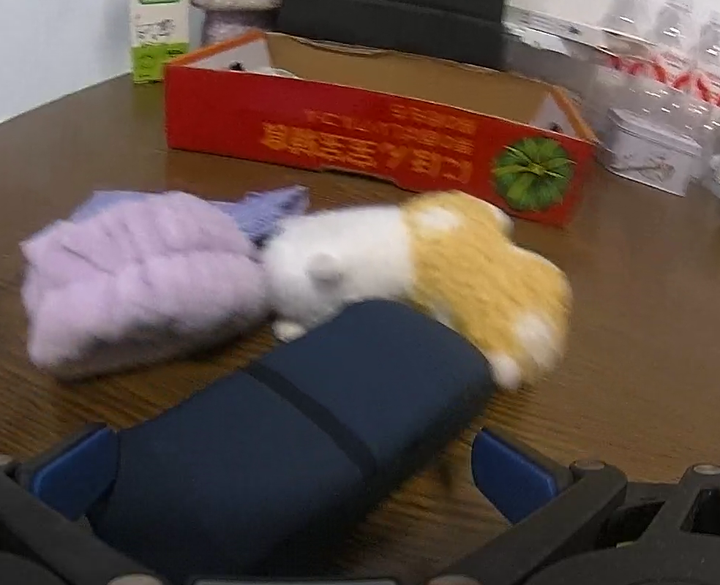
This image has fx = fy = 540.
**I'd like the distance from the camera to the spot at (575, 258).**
0.349 m.

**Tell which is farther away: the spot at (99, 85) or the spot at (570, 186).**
The spot at (99, 85).

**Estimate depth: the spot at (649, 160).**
0.516 m.

